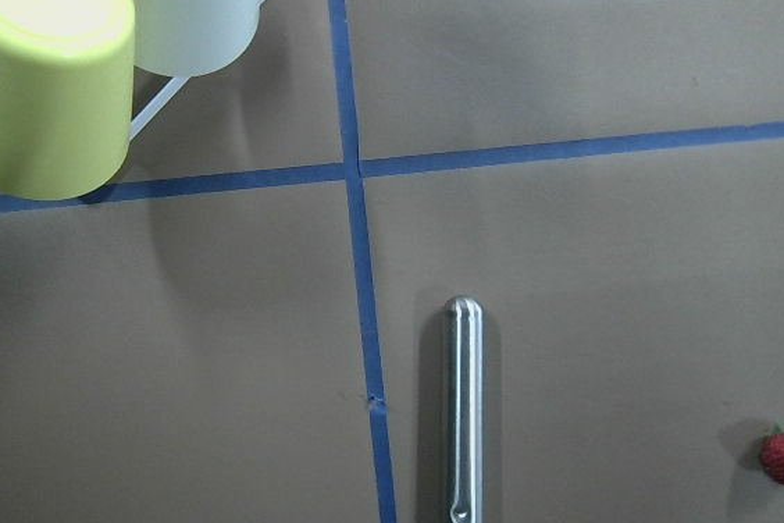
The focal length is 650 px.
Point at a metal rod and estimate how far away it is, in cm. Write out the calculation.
Pixel: (463, 522)
Edge pixels: (445, 455), (481, 455)
Size in pixels = 481 − 445 = 36 px
Physical size ≈ 2.0 cm
Distance = focal length × physical size ÷ size in pixels = 650 × 2.0 ÷ 36 = 36.1 cm
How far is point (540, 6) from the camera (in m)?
0.37
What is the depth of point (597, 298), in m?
0.38
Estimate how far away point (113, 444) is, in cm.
36.3
